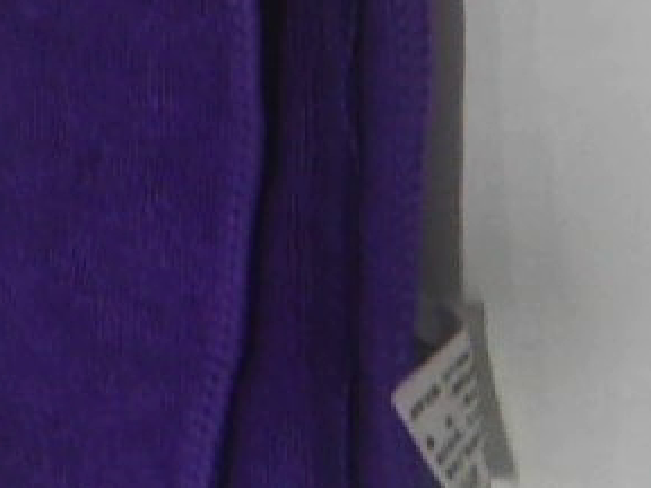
What's the range from the camera to pixel 7,218? Around 19.5 centimeters
Pixel 195,281 is how far from the camera? Around 18.0 centimeters
Checking: how far is pixel 622,358 from pixel 344,125? Around 5.2 centimeters
Pixel 622,358 — depth? Around 16.2 centimeters
Please tell me the depth of pixel 319,258 as seen from the camera. Around 17.2 centimeters
Not the pixel distance, the real one: how far is pixel 7,218 from pixel 319,258? Around 6.0 centimeters
Find the distance between pixel 457,30 and the camera. Around 16.3 centimeters
